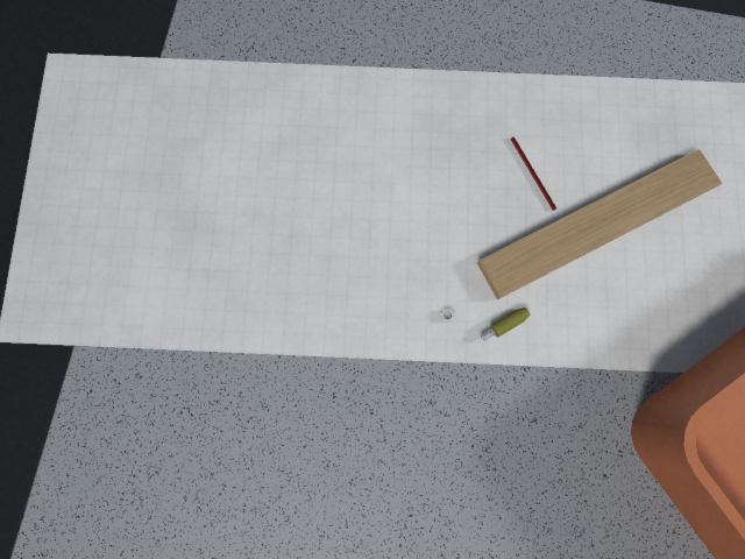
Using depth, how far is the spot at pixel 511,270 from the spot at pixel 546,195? 7.3 cm
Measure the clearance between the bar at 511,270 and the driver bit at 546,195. 1.0 cm
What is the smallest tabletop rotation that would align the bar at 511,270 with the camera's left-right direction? 27 degrees
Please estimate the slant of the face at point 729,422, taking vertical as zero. 90 degrees
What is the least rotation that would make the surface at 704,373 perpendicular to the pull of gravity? 90 degrees
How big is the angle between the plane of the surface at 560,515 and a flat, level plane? 0 degrees
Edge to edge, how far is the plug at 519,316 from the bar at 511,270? 1.3 cm
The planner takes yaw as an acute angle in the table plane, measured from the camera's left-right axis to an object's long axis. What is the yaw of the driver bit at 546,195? 63 degrees
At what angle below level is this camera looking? 79 degrees
